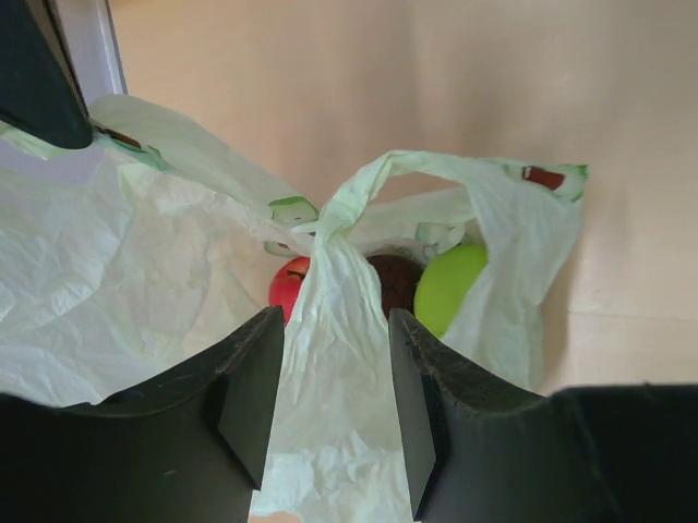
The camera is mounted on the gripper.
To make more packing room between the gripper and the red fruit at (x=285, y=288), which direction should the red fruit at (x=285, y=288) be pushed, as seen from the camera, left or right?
Left

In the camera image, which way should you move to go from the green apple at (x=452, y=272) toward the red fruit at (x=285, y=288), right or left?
Left

